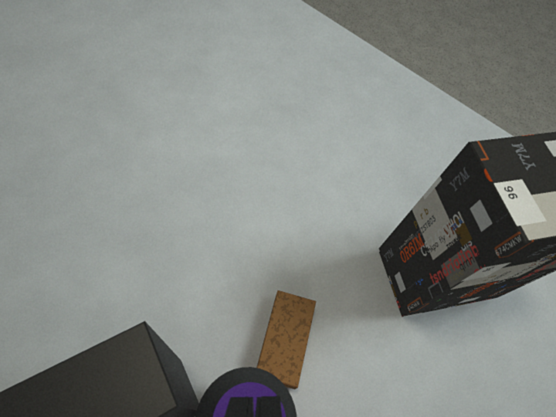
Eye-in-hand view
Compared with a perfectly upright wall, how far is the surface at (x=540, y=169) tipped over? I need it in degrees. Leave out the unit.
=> 90
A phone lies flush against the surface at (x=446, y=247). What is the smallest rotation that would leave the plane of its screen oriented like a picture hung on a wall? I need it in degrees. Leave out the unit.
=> 0
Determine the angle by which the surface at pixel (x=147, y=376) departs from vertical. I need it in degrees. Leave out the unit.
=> 90
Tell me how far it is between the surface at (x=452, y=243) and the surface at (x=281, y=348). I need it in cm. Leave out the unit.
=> 14
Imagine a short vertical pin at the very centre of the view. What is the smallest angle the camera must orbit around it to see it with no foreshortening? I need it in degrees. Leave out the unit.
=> 61
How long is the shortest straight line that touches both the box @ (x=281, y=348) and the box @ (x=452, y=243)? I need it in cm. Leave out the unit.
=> 7
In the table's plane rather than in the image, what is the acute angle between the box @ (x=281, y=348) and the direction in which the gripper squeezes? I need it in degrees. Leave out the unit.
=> 74
